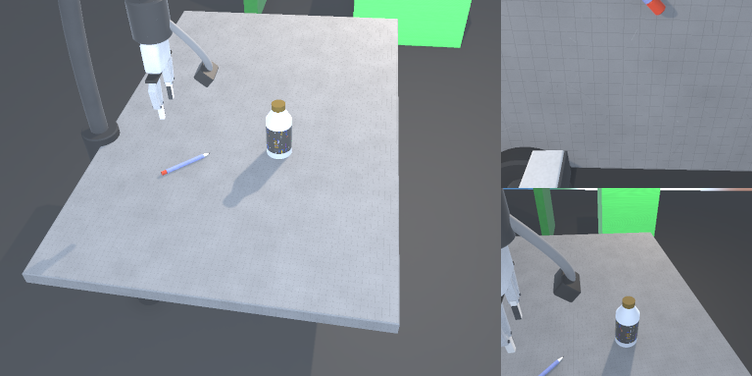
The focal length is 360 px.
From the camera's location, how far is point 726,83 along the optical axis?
12.02 inches

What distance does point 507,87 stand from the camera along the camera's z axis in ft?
1.023

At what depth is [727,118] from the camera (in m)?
0.330

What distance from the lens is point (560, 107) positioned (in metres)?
0.325

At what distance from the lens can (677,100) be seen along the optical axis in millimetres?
317
